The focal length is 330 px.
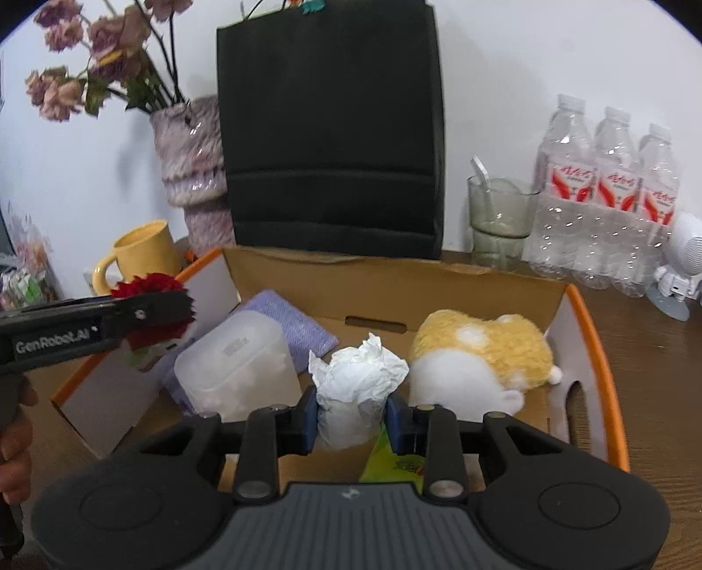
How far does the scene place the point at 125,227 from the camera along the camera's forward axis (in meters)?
0.68

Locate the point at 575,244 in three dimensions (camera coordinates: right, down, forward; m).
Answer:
(0.274, -0.087, 0.325)

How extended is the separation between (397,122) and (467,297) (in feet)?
0.56

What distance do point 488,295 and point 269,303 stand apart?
19.9 centimetres

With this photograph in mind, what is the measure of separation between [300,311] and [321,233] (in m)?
0.11

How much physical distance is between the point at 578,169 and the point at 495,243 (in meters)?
0.14

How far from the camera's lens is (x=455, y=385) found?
165 millimetres

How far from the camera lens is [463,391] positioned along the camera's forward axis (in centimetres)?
16.1

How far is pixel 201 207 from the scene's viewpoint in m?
0.41

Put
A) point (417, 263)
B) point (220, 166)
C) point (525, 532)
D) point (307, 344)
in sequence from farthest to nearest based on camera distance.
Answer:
point (220, 166)
point (307, 344)
point (417, 263)
point (525, 532)

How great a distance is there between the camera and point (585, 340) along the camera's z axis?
0.17 meters

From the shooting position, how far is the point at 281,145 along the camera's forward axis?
321mm

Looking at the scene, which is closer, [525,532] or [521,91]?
[525,532]

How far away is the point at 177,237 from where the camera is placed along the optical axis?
62.0 centimetres

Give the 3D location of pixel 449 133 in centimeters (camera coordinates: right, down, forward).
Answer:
(12.2, -22.8, 34.9)

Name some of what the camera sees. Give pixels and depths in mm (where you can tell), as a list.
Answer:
- green packet (391,463): 170 mm
- purple cloth (299,325): 293 mm
- white figurine (680,272)
- white plastic tub (239,368): 160 mm
- yellow-and-white plush toy (478,351): 187 mm
- box (584,386): 162 mm

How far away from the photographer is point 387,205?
0.32 metres
